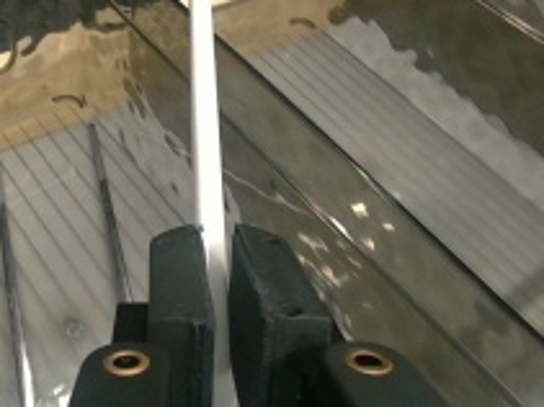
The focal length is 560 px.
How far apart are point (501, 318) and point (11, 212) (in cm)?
20.3

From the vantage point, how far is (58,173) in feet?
0.874

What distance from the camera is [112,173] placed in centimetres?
27.5

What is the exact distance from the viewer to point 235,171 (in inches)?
8.91

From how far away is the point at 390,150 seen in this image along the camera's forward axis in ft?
1.126

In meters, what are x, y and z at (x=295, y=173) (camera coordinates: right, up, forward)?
(0.008, 0.012, 0.238)

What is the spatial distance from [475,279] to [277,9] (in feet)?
0.805

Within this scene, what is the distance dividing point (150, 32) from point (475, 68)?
0.180 metres

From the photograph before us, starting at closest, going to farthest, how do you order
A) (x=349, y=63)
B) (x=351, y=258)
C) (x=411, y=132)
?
(x=351, y=258) → (x=411, y=132) → (x=349, y=63)

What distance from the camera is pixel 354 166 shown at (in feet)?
0.705

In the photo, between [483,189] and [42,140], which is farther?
[483,189]

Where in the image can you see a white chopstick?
[207, 122]

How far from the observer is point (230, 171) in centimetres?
22.9

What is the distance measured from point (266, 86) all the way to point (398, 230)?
0.251 feet

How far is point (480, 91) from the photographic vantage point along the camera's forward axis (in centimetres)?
34.0

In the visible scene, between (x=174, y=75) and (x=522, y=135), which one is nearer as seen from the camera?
(x=174, y=75)

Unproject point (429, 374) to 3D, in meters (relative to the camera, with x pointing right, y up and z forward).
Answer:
(0.049, -0.055, 0.189)

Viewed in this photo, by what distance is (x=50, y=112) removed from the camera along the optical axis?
0.289 meters
